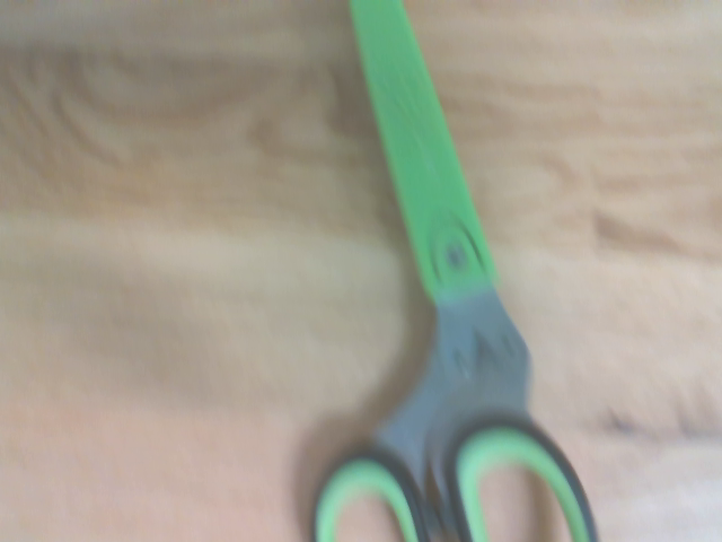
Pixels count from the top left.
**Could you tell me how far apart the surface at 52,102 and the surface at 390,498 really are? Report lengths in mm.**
About 155 mm, straight-line.

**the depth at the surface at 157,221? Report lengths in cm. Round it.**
21 cm from the camera.

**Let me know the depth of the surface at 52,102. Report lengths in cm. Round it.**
I'd estimate 21 cm.

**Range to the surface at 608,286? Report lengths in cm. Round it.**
Somewhere near 21 cm.

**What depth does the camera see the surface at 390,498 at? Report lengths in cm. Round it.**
It's about 19 cm away.

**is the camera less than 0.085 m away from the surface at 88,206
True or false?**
false

